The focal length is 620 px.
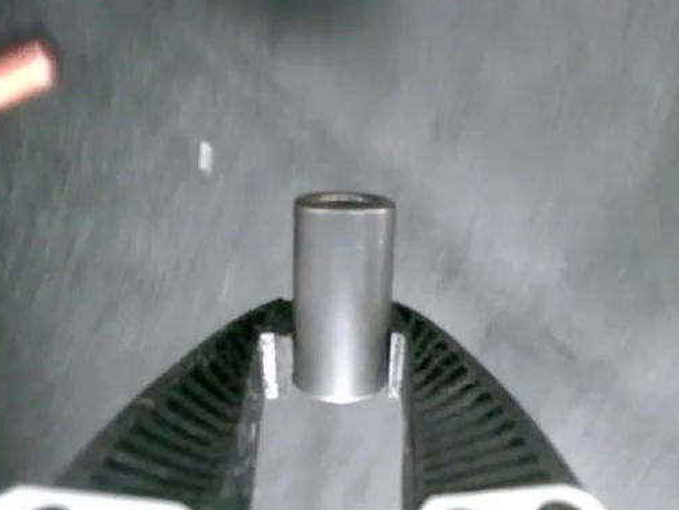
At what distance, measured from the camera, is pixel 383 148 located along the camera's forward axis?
21.6 cm

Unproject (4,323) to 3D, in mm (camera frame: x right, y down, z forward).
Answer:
(-114, 23, 211)

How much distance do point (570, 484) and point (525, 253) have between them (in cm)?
16.4

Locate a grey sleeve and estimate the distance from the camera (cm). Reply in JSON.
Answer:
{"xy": [343, 267], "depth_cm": 12.0}

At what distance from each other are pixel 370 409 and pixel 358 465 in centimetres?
2.7

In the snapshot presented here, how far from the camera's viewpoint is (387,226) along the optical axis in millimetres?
124

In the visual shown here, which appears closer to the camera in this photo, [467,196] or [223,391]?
[223,391]

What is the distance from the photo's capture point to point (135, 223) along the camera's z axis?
202 millimetres

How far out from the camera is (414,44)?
200mm

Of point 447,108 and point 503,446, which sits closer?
point 503,446

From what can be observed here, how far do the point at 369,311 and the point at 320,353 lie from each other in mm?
13

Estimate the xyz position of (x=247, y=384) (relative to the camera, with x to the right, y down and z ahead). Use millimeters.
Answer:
(-16, 23, 110)

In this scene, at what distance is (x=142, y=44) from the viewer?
0.176 meters

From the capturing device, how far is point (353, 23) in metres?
0.194

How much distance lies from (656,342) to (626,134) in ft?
0.299

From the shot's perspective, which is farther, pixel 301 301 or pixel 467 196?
pixel 467 196

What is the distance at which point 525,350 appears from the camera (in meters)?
0.260

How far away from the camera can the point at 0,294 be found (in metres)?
0.207
